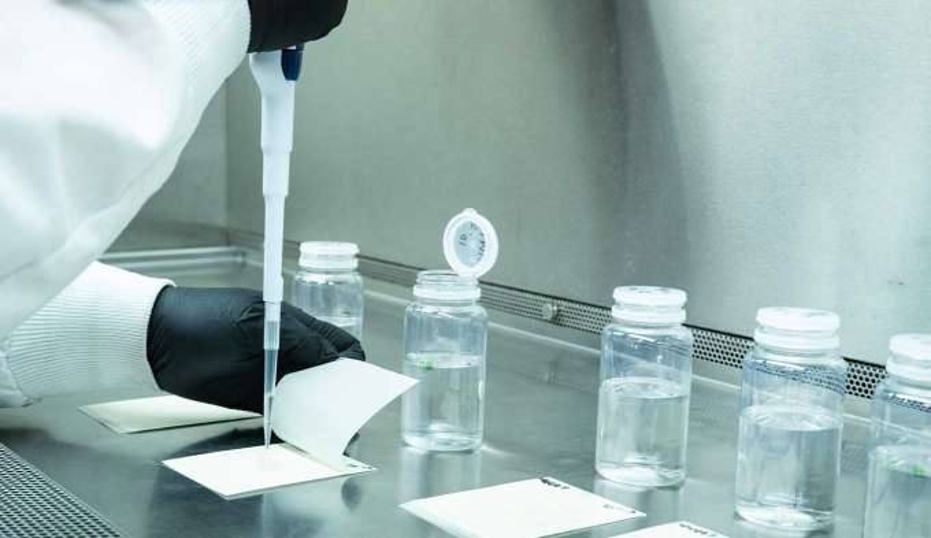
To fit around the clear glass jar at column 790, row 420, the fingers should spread 0.052 m.
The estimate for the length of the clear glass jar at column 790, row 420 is 0.112 m.
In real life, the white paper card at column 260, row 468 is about 0.112 m long.
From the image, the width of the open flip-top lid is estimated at 0.042 m.
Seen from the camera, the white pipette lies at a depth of 1.004 m.
